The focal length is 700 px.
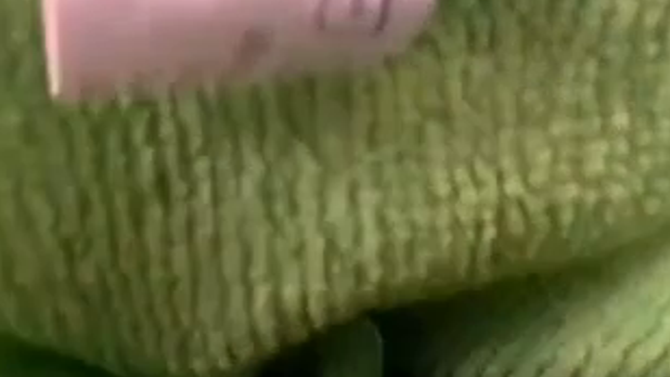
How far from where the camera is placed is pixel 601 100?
77 mm

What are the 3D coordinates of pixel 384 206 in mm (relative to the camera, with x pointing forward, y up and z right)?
(74, -2, 5)

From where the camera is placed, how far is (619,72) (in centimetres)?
7.6

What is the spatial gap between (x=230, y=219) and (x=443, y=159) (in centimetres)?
2.3

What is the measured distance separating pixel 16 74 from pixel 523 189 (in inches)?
2.05

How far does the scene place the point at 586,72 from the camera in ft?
0.248

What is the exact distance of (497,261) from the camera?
0.259 ft

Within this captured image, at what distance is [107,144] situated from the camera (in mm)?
68

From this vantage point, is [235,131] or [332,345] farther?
[332,345]

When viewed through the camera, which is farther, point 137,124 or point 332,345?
point 332,345

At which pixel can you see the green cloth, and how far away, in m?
(209,228), 0.072 m

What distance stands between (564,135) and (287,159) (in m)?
0.029

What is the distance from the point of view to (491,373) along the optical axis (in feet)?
0.282

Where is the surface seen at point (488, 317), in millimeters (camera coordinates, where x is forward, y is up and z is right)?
(89, -16, 19)

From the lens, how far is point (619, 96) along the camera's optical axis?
7.7 cm

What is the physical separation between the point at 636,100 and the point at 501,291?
1.05 inches

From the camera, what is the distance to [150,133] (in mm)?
68
